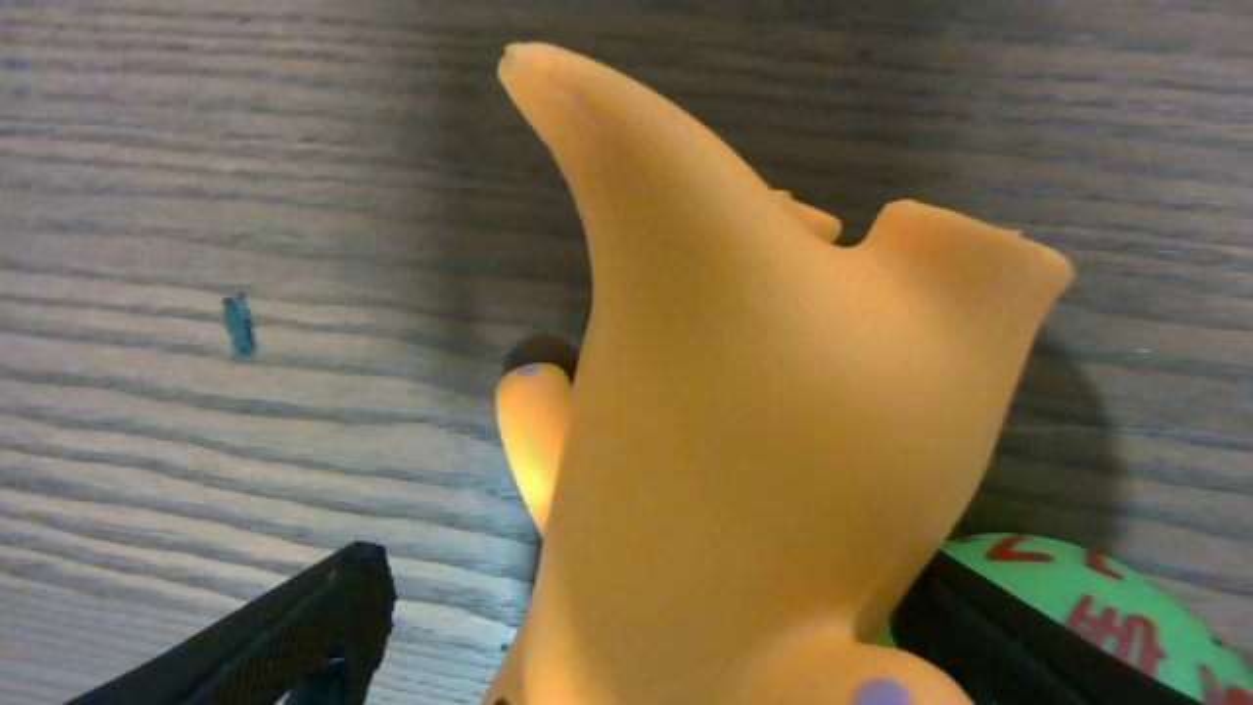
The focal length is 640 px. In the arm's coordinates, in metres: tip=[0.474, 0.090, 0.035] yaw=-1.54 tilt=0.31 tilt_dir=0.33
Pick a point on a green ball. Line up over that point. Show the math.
Green ball: at (993, 555)
Where the gripper would land: (647, 472)
Offset right in the picture: about 0.063 m
Offset up in the picture: about -0.004 m
Picture right, in the arm's axes = (cos(yaw), sin(yaw)) = (cos(-1.54), sin(-1.54)) = (0.031, -1.000)
Picture up, in the arm's axes = (-sin(yaw), cos(yaw)) = (1.000, 0.031)
Move = offset right * picture right + offset up * picture up = 0.063 * (0.031, -1.000) + (-0.004) * (1.000, 0.031) = (-0.002, -0.063) m
Target = tip + move = (0.474, 0.090) + (-0.002, -0.063) = (0.472, 0.027) m
Distance to move = sqrt((-0.002)^2 + (-0.063)^2) = 0.063 m
Lined up already (within 0.02 m)? 0.063 >= 0.02, so no
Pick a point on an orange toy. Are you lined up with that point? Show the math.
Orange toy: at (750, 463)
Where the gripper would land: (647, 472)
Offset right in the picture: about 0.016 m
Offset up in the picture: about 0.026 m
Picture right, in the arm's axes = (cos(yaw), sin(yaw)) = (cos(-1.54), sin(-1.54)) = (0.031, -1.000)
Picture up, in the arm's axes = (-sin(yaw), cos(yaw)) = (1.000, 0.031)
Move = offset right * picture right + offset up * picture up = 0.016 * (0.031, -1.000) + 0.026 * (1.000, 0.031) = (0.026, -0.015) m
Target = tip + move = (0.474, 0.090) + (0.026, -0.015) = (0.500, 0.075) m
Distance to move = sqrt(0.026^2 + (-0.015)^2) = 0.030 m
Lined up (within 0.02 m)? 0.030 >= 0.02, so no
